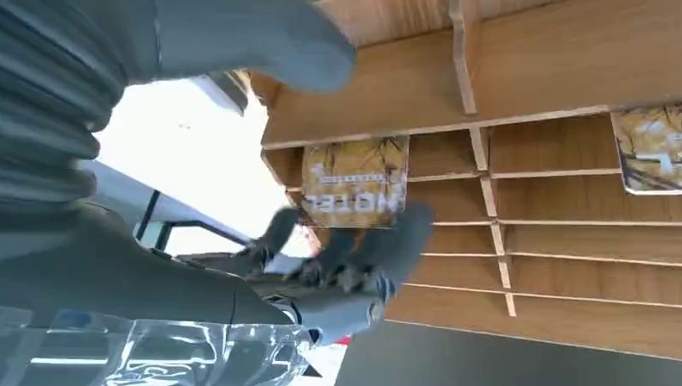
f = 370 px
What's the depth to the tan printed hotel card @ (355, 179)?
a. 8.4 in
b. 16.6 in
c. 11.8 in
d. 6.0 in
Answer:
d. 6.0 in
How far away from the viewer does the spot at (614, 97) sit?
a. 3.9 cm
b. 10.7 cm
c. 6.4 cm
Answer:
b. 10.7 cm
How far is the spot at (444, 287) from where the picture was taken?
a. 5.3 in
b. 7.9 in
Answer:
b. 7.9 in
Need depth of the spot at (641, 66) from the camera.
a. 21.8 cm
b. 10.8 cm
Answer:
b. 10.8 cm
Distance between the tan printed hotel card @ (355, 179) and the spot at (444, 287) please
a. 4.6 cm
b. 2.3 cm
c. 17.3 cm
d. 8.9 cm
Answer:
d. 8.9 cm
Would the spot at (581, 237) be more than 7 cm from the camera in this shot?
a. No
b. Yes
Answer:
b. Yes
